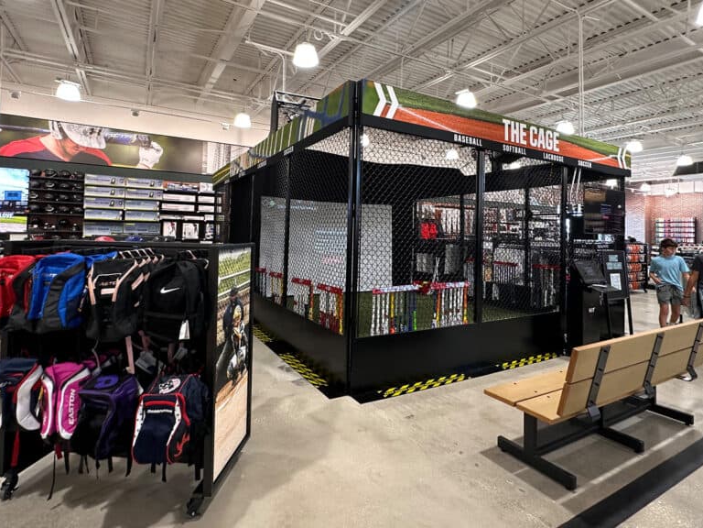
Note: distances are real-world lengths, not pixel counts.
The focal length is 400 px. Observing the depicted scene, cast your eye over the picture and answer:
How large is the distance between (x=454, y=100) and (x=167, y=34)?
6789mm

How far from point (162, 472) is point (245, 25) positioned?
22.6ft

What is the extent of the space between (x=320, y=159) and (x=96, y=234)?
7.31m

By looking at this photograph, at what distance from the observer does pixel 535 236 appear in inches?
222

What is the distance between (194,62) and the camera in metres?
8.95

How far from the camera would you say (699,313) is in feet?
16.0

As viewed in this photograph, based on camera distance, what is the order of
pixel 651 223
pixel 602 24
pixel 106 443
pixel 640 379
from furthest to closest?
1. pixel 651 223
2. pixel 602 24
3. pixel 640 379
4. pixel 106 443

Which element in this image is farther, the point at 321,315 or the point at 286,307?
the point at 286,307

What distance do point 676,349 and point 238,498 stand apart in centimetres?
309

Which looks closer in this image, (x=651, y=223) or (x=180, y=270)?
(x=180, y=270)

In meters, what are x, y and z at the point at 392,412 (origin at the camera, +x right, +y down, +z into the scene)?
(0.32, 1.19, 3.18)

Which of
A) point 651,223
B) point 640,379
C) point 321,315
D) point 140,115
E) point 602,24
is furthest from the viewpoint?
point 651,223

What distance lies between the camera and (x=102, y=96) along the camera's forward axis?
991 cm

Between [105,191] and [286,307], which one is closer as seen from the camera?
[286,307]

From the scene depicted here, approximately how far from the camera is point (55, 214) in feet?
30.0

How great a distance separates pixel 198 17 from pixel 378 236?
5.19m

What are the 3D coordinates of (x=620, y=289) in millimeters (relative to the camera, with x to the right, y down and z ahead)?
(3367, 315, 5040)

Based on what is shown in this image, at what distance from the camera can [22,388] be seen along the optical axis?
1860 millimetres

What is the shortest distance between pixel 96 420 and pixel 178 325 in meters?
0.61

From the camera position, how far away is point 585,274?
480 centimetres

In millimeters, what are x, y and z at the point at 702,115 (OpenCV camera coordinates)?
(9038, -3837, 10394)

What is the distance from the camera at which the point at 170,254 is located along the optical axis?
248cm

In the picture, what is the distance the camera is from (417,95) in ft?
12.0
